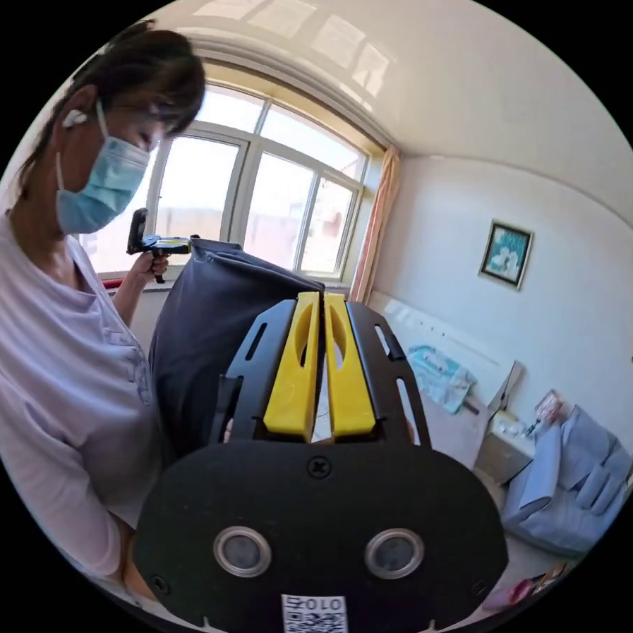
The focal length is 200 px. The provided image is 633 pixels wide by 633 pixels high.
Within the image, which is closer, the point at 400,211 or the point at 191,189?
the point at 191,189

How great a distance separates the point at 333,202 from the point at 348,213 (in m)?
0.286

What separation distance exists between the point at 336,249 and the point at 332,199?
2.103ft

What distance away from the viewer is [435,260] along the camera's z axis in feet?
6.405

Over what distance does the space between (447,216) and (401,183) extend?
79.1 cm

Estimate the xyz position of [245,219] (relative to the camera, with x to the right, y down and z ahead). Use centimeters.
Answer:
(-63.9, -86.3, 157.5)

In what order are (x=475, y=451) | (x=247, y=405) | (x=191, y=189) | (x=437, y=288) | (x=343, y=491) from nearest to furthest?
1. (x=343, y=491)
2. (x=247, y=405)
3. (x=475, y=451)
4. (x=191, y=189)
5. (x=437, y=288)

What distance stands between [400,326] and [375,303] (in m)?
0.468

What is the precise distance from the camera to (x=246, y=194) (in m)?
1.487

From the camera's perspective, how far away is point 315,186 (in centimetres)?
185.4

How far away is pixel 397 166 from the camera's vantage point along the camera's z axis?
1.947m

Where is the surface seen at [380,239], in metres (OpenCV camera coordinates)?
(0.774, -0.947, 2.241)

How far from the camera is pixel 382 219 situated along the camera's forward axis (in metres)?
2.157

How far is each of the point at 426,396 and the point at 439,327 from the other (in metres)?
0.848

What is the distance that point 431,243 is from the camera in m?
1.965

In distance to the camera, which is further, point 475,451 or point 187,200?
point 187,200

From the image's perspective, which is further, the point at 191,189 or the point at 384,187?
the point at 384,187

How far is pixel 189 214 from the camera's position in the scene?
132.8cm

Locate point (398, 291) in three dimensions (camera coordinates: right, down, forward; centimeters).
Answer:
(103.1, -32.4, 234.5)

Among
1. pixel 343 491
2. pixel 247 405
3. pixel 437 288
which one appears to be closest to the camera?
pixel 343 491

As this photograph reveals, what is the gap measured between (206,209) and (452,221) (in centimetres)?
248.9

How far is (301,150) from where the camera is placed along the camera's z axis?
1.624 m

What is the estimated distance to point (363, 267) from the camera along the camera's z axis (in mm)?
2276
